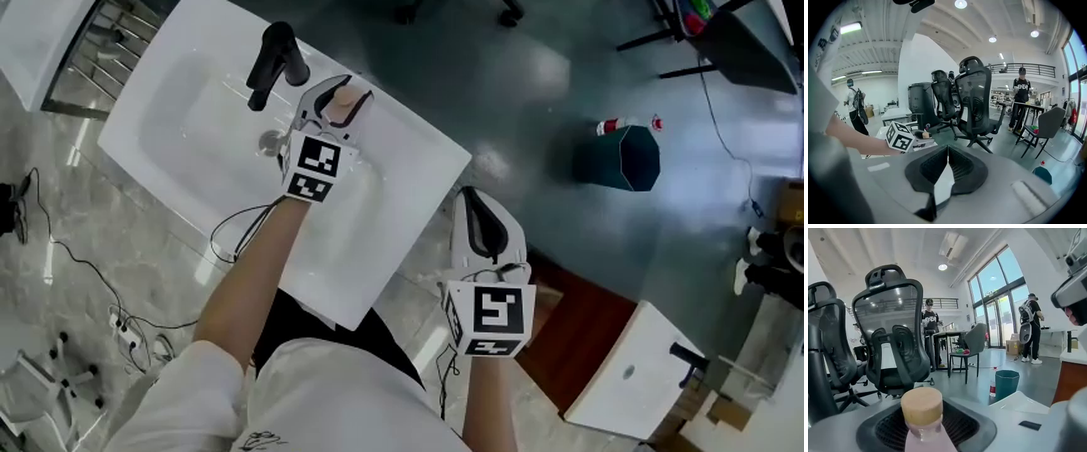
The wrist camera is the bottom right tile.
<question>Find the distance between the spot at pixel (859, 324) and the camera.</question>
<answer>Around 46.1 cm.</answer>
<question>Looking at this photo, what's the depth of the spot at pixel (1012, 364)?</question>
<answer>Around 193.6 cm.</answer>
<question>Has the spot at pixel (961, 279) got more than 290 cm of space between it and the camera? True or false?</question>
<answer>True.</answer>
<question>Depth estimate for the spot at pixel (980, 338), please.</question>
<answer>Around 123.8 cm.</answer>
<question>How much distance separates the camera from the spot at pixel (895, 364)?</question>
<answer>Around 46.4 cm.</answer>
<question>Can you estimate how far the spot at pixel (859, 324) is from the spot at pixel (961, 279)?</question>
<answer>Around 669.7 cm.</answer>
